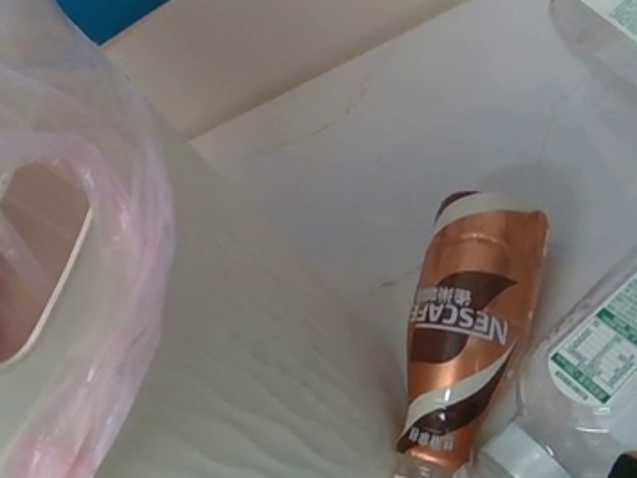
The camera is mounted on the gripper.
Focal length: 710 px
| measured depth of the spot at pixel (406, 433) | 353 mm |
| distance from the spot at pixel (406, 433) to the spot at pixel (91, 201) | 214 mm |
| far object the spot at pixel (91, 201) vs the spot at pixel (587, 404) | the spot at pixel (587, 404) |
| estimated depth of the spot at pixel (486, 419) | 352 mm |
| the spot at pixel (341, 49) range from camera | 596 mm |
| the spot at pixel (289, 114) distance from viewpoint | 605 mm |
| the spot at pixel (468, 307) camera distance | 349 mm |
